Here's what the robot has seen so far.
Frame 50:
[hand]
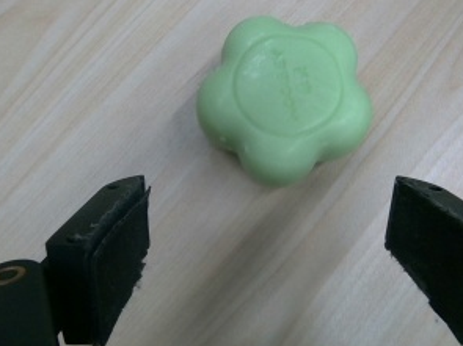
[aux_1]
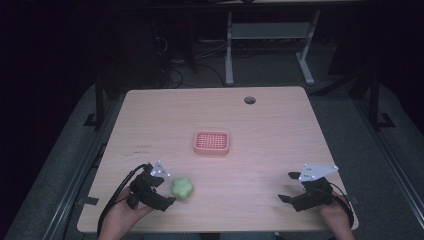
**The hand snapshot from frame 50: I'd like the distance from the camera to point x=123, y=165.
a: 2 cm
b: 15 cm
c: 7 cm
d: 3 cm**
b

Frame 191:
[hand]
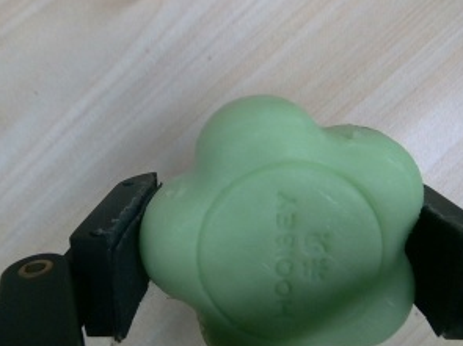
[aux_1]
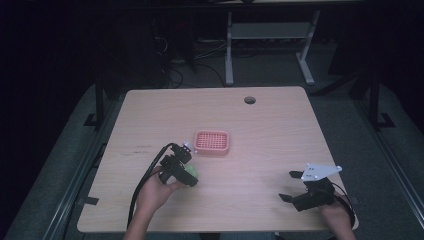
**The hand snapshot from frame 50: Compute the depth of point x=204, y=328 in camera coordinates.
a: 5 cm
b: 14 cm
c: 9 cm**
b

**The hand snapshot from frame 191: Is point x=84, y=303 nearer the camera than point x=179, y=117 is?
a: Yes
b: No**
a

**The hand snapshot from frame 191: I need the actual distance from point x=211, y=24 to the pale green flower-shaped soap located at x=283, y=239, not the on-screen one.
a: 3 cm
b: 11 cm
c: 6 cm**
b

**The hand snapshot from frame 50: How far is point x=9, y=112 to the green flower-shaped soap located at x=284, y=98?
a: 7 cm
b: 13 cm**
b

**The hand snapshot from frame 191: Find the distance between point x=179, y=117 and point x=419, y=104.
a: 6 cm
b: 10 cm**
b

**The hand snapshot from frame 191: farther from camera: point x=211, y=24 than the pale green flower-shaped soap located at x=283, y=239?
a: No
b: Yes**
b

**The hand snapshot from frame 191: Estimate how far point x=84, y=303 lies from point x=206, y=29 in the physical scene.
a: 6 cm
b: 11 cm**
b

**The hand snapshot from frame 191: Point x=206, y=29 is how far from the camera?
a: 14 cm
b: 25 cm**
a

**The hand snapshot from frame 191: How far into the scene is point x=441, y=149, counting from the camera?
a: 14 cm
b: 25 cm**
a

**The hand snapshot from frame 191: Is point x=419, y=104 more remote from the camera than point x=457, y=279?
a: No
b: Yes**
b

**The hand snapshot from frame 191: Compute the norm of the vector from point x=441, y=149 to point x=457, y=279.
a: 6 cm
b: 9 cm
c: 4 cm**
b

